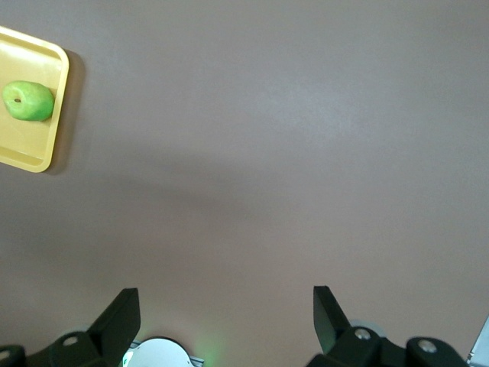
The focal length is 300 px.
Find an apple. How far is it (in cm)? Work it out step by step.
Pixel: (28, 102)
Edges: (25, 120), (30, 82)
Size in the image = √((30 − 25)² + (120 − 82)²) = 38 px
True size ≈ 7.3 cm
Depth = focal length × true size / size in the image = 300 × 7.3 / 38 = 57.6 cm
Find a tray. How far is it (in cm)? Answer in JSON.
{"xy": [30, 157], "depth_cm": 63.9}
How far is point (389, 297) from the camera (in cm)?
66.5
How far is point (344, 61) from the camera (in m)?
0.577
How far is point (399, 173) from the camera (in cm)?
61.2
